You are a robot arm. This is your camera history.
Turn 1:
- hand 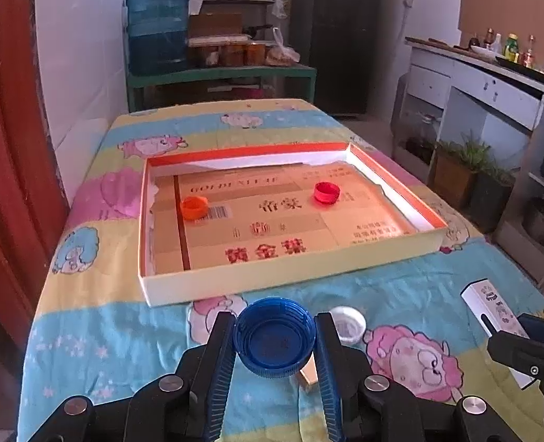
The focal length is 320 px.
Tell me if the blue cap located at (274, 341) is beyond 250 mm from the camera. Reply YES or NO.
NO.
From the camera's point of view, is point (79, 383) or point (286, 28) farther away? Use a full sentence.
Of the two, point (286, 28) and point (79, 383), the farther is point (286, 28).
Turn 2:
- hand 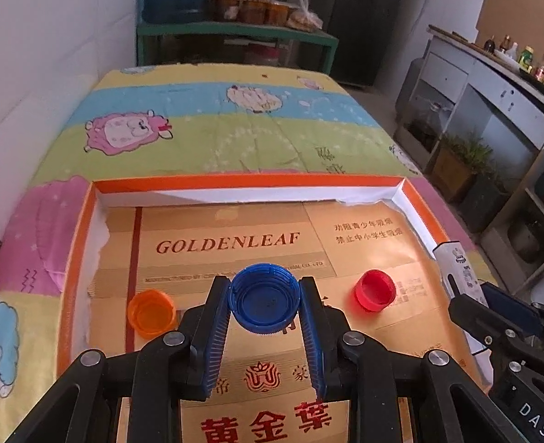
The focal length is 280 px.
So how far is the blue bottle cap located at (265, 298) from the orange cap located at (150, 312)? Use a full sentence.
The segment joining the blue bottle cap located at (265, 298) and the orange cap located at (150, 312) has a length of 78 mm.
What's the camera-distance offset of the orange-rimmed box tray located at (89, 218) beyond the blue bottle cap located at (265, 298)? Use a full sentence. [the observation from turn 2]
The orange-rimmed box tray located at (89, 218) is more remote from the camera than the blue bottle cap located at (265, 298) by 56 mm.
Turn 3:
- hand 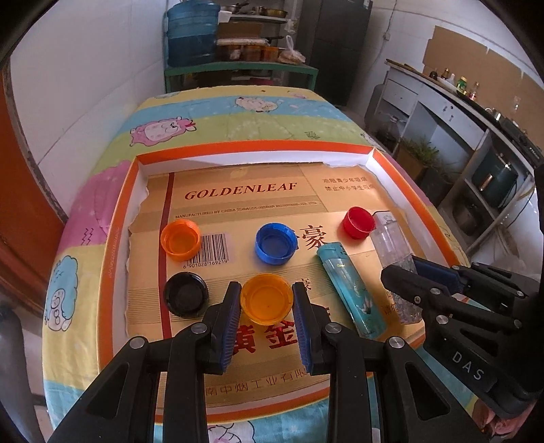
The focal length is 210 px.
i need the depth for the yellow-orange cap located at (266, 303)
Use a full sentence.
The yellow-orange cap located at (266, 303) lies at roughly 117 mm from the camera.
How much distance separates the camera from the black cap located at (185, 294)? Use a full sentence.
In camera coordinates, the black cap located at (185, 294) has a depth of 122 mm.
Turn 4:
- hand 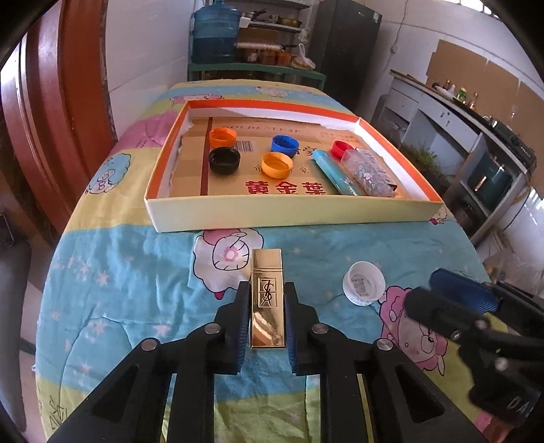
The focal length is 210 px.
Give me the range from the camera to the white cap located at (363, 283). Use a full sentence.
The white cap located at (363, 283) lies at roughly 135 mm from the camera.
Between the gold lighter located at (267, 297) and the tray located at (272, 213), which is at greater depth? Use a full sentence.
Looking at the gold lighter located at (267, 297) and the tray located at (272, 213), the one further back is the tray.
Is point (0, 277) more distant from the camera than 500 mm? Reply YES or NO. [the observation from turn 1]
NO.
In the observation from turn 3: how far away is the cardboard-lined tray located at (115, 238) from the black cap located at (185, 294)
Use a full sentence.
A straight line from the black cap located at (185, 294) to the cardboard-lined tray located at (115, 238) would be 72 mm long.
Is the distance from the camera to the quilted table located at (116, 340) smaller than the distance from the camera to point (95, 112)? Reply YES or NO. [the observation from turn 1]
YES.
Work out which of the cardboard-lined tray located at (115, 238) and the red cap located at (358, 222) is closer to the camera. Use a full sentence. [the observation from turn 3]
Between the cardboard-lined tray located at (115, 238) and the red cap located at (358, 222), the one that comes first in depth is the cardboard-lined tray.
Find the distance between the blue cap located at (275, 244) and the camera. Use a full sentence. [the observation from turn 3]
Seen from the camera, the blue cap located at (275, 244) lies at a depth of 161 mm.
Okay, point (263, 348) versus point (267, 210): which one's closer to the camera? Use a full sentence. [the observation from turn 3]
The nearer to the camera, of point (263, 348) and point (267, 210), is point (263, 348).
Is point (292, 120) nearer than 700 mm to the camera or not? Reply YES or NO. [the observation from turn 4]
YES.
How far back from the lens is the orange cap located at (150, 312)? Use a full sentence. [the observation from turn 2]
The camera sees the orange cap located at (150, 312) at a depth of 153 mm.
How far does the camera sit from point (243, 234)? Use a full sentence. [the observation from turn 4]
Measured from the camera, point (243, 234) is 151 mm away.
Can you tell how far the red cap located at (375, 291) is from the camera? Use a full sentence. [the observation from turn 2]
The camera depth at the red cap located at (375, 291) is 202 mm.
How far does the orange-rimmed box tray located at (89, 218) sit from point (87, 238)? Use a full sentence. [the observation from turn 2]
The real-world distance between point (87, 238) and the orange-rimmed box tray located at (89, 218) is approximately 16 mm.
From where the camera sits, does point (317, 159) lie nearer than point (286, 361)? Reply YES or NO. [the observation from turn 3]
NO.
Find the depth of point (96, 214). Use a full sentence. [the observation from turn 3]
Measured from the camera, point (96, 214) is 169 mm away.
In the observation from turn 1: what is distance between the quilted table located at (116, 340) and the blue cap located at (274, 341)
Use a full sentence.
Going straight from the quilted table located at (116, 340) to the blue cap located at (274, 341) covers 156 mm.
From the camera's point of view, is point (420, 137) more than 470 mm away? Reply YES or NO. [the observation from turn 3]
YES.
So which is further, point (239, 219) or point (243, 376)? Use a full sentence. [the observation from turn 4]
Comparing how far point (239, 219) and point (243, 376) are from the camera, the farther is point (239, 219).
